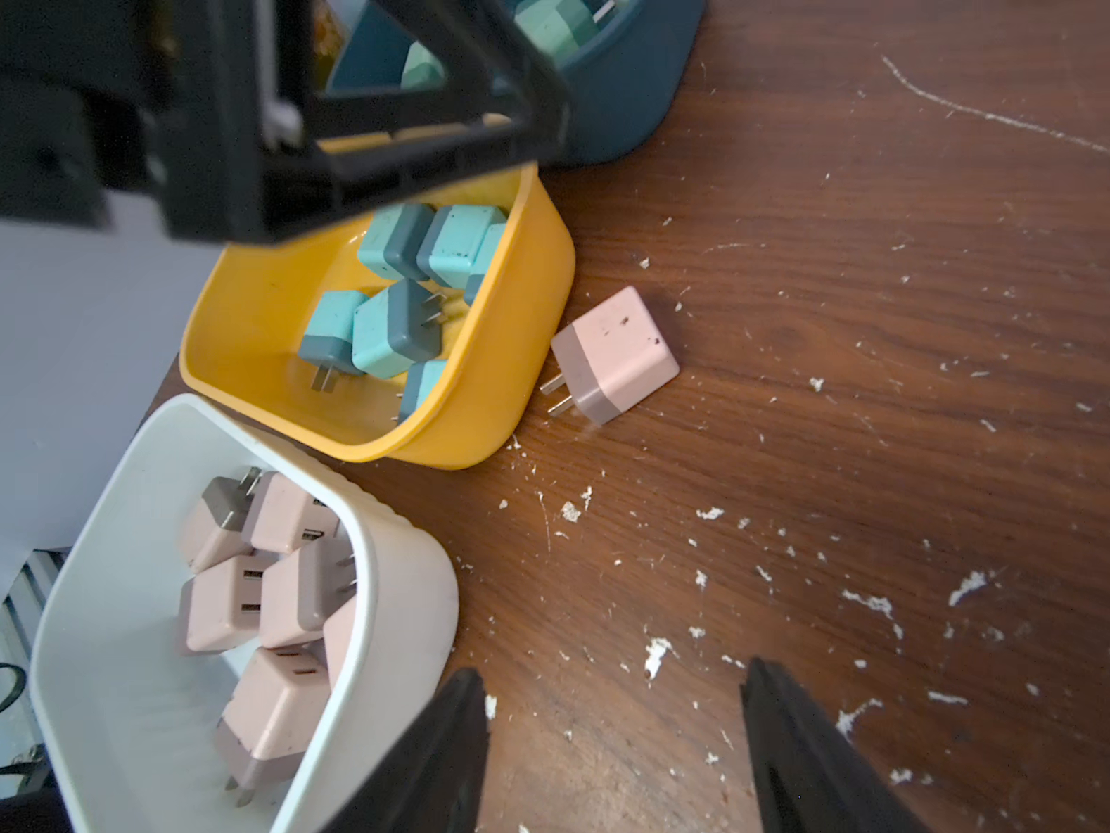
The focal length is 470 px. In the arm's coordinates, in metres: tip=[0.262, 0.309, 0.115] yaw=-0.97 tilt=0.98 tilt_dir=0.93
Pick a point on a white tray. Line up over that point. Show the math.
White tray: pixel (130, 701)
Going straight down, the gripper lands at: (717, 683)
Offset right in the image ≈ -0.318 m
Offset up in the image ≈ -0.013 m
Image right, in the arm's axes = (cos(yaw), sin(yaw)) = (cos(-0.97), sin(-0.97)) = (0.565, -0.825)
Image up, in the arm's axes = (-sin(yaw), cos(yaw)) = (0.825, 0.565)
Move = offset right · image right + offset up · image up = -0.318 · (0.565, -0.825) + (-0.013) · (0.825, 0.565) = (-0.190, 0.255) m
New position = tip + move = (0.262, 0.309) + (-0.190, 0.255) = (0.072, 0.564) m
Distance to move = √((-0.190)² + 0.255²) = 0.318 m
Lined up before moving (within 0.02 m)? 0.318 ≥ 0.02, so no
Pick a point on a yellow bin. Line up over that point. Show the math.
Yellow bin: pixel (266, 285)
Going straight down, the gripper lands at: (717, 683)
Offset right in the image ≈ -0.284 m
Offset up in the image ≈ 0.232 m
Image right, in the arm's axes = (cos(yaw), sin(yaw)) = (cos(-0.97), sin(-0.97)) = (0.565, -0.825)
Image up, in the arm's axes = (-sin(yaw), cos(yaw)) = (0.825, 0.565)
Move = offset right · image right + offset up · image up = -0.284 · (0.565, -0.825) + 0.232 · (0.825, 0.565) = (0.031, 0.365) m
New position = tip + move = (0.262, 0.309) + (0.031, 0.365) = (0.293, 0.674) m
Distance to move = √(0.031² + 0.365²) = 0.366 m
Lined up before moving (within 0.02 m)? 0.366 ≥ 0.02, so no
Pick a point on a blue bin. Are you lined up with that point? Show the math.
Blue bin: pixel (622, 74)
Going straight down, the gripper lands at: (717, 683)
Offset right in the image ≈ -0.007 m
Offset up in the image ≈ 0.255 m
Image right, in the arm's axes = (cos(yaw), sin(yaw)) = (cos(-0.97), sin(-0.97)) = (0.565, -0.825)
Image up, in the arm's axes = (-sin(yaw), cos(yaw)) = (0.825, 0.565)
Move = offset right · image right + offset up · image up = -0.007 · (0.565, -0.825) + 0.255 · (0.825, 0.565) = (0.206, 0.150) m
New position = tip + move = (0.262, 0.309) + (0.206, 0.150) = (0.468, 0.459) m
Distance to move = √(0.206² + 0.150²) = 0.255 m
Lined up (within 0.02 m)? 0.255 ≥ 0.02, so no
